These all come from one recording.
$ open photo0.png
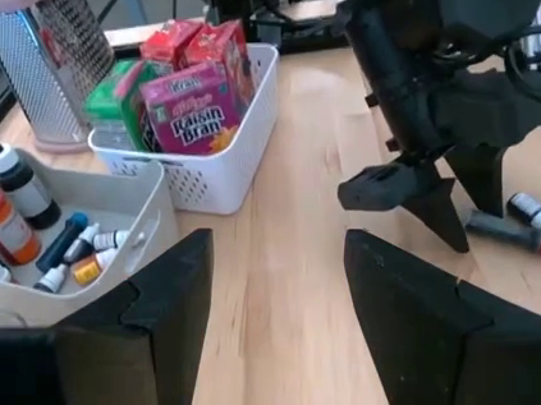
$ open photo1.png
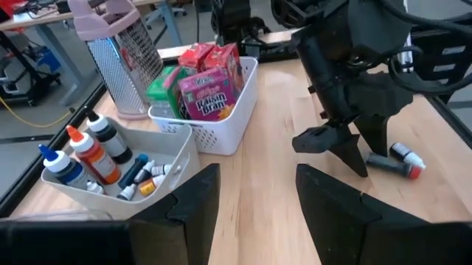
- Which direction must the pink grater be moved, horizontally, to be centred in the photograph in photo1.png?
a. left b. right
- b
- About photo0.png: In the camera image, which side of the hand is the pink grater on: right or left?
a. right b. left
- b
